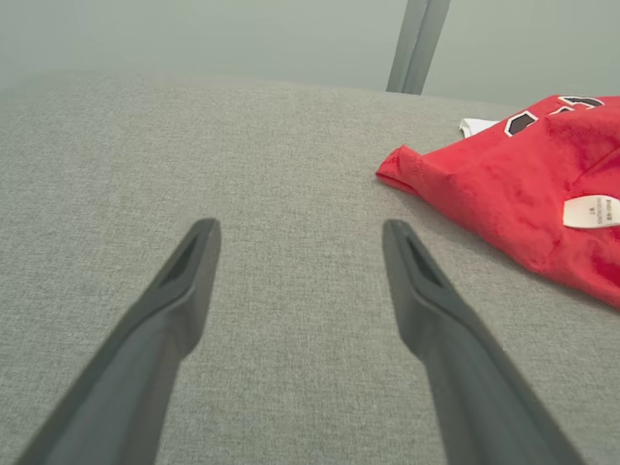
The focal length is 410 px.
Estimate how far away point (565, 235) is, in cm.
24.4
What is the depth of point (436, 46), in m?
0.750
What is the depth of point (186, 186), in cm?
28.8
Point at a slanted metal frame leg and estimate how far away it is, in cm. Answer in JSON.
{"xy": [417, 33], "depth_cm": 73.0}
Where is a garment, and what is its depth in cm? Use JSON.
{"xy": [584, 146], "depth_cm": 27.1}
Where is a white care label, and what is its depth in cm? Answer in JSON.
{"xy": [591, 212], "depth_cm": 24.8}
